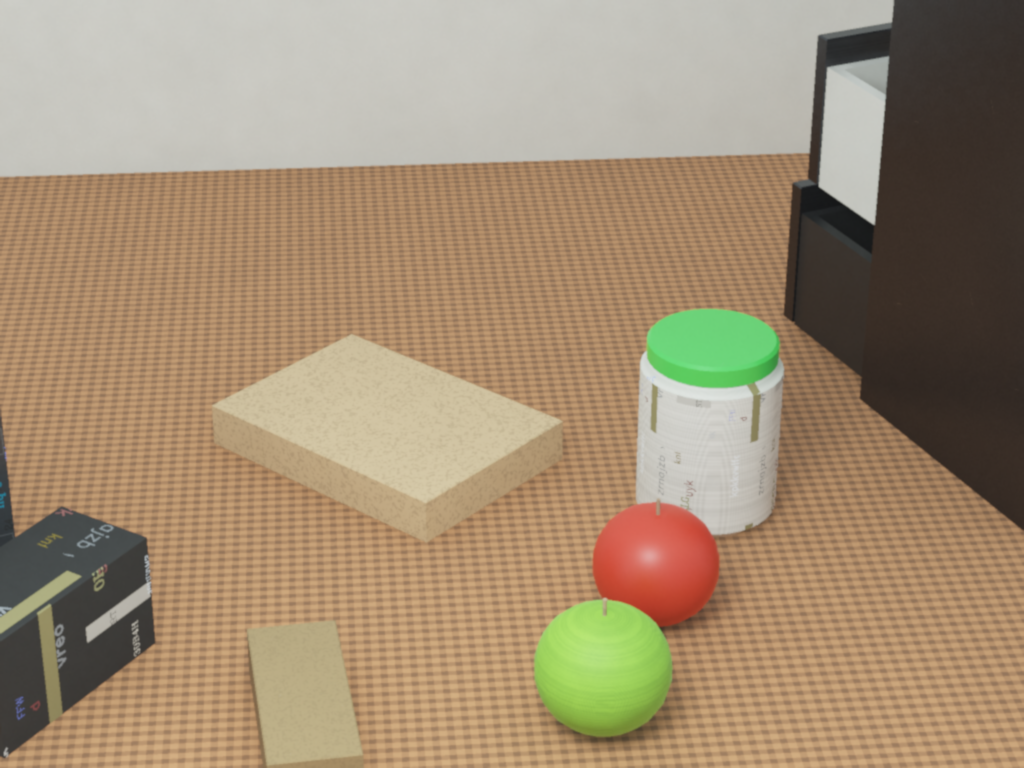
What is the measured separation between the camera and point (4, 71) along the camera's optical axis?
1.938 metres

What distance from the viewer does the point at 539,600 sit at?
1.430 meters

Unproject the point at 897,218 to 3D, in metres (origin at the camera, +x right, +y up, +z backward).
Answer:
(0.254, 0.109, -1.561)

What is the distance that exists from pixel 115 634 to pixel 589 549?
0.306 m

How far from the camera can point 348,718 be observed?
4.183ft

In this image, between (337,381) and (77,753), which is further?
(337,381)

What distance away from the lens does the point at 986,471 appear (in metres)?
1.526

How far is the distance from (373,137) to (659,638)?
804 mm

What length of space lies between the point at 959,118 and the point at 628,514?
330 millimetres

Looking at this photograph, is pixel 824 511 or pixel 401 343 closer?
pixel 824 511

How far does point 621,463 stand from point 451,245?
0.357 metres

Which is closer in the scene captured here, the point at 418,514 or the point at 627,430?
the point at 418,514

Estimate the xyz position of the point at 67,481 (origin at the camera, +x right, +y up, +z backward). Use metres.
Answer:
(-0.290, -0.064, -1.550)

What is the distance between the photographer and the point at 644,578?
4.484 feet

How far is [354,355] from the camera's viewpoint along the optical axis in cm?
164.0

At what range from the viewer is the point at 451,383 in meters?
1.606

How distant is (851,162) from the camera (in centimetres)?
162.1

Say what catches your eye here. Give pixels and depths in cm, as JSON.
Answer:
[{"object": "box", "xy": [302, 697], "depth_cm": 129.1}]
